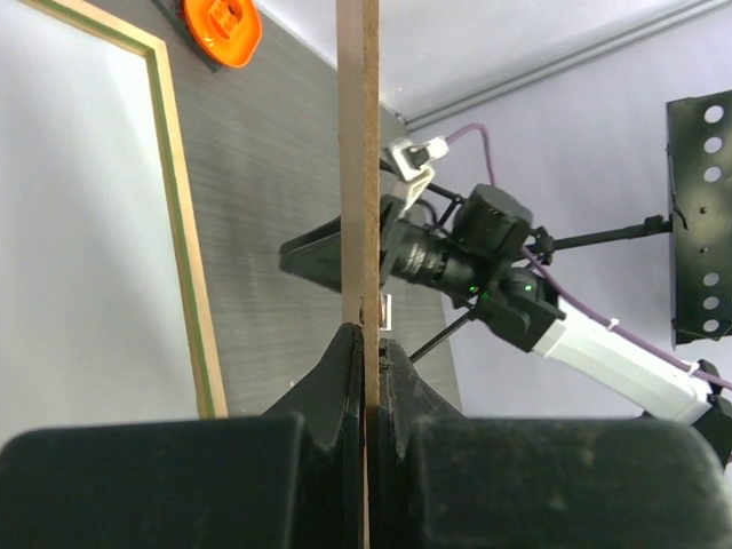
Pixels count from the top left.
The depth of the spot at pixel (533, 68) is 99.9 cm.
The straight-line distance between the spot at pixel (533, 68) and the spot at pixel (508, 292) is 70.1 cm.
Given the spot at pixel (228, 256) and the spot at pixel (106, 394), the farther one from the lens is the spot at pixel (228, 256).
